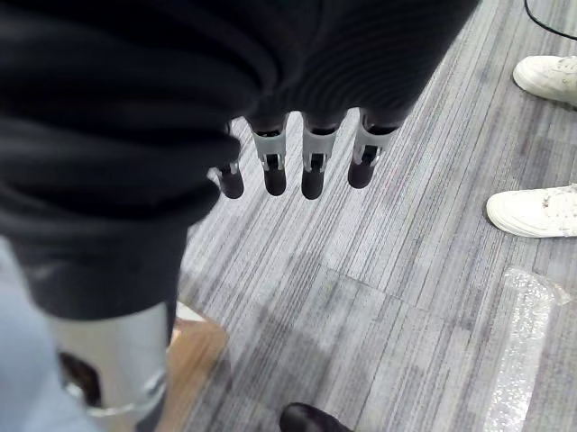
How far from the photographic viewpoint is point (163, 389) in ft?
0.329

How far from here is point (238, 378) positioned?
1.797 ft

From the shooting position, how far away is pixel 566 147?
1.867 feet

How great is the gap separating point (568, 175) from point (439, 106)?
28.4 cm

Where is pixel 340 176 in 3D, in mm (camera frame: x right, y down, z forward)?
(147, -120, 636)

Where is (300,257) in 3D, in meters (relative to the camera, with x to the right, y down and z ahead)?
(0.055, 0.058, 0.597)

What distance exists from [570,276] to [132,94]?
0.719 metres

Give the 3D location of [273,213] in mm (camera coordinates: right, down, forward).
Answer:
(-2, -38, 638)

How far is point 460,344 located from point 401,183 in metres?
0.324

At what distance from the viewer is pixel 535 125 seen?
595 mm

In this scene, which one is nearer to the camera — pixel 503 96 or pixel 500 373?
pixel 500 373

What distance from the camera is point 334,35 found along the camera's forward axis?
0.217 feet

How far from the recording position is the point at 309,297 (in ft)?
1.869

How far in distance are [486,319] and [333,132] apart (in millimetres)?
546

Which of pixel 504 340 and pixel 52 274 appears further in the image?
pixel 504 340

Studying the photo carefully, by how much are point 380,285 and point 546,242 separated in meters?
0.310

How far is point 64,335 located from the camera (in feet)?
0.213

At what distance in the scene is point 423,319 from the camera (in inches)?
20.54

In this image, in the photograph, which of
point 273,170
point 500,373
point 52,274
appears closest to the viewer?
point 52,274

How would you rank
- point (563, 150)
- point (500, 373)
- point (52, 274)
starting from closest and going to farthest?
point (52, 274) < point (500, 373) < point (563, 150)

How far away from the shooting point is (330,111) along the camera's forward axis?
97 millimetres

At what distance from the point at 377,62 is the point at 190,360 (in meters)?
0.515

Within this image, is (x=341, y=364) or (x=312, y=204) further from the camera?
(x=312, y=204)
